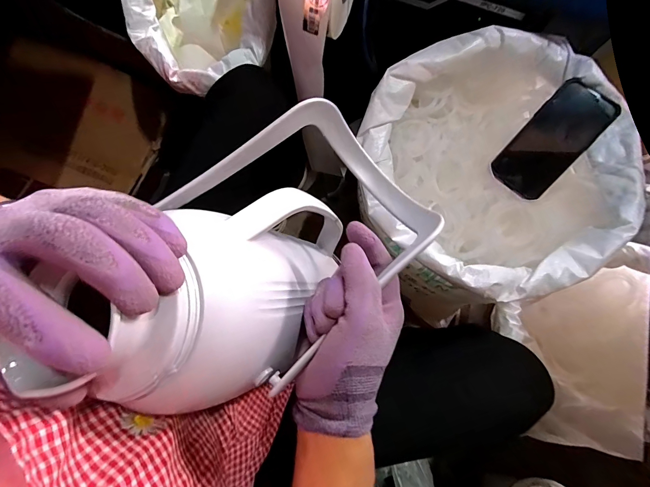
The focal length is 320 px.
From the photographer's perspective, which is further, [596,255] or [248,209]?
[596,255]

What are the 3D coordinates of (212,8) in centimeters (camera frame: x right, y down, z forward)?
(-21.4, -44.4, 61.2)

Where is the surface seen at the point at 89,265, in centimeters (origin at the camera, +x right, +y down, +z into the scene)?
(-10.7, 1.0, 14.7)

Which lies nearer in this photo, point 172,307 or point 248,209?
point 172,307

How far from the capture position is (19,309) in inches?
5.50

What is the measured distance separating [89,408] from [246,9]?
0.71 meters

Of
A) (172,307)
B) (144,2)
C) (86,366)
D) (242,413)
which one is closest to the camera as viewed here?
(86,366)

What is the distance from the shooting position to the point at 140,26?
610 millimetres

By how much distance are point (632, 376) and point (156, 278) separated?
771 mm

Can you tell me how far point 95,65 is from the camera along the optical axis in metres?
0.86

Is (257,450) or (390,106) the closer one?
(257,450)

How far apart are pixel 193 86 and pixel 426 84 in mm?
423

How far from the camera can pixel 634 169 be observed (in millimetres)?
405

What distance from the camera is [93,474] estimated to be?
18.9 cm

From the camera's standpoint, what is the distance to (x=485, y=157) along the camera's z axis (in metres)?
0.49

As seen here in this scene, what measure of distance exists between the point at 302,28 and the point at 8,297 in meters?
0.42

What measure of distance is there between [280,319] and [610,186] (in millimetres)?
464

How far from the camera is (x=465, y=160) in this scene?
0.50 meters

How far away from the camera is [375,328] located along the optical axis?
218 millimetres

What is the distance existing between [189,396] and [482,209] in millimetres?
441

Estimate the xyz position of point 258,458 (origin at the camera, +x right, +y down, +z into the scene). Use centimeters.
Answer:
(-7.8, 25.5, 38.3)

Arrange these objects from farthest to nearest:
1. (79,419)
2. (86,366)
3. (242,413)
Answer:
(242,413) → (79,419) → (86,366)

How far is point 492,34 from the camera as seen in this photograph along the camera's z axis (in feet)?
1.46
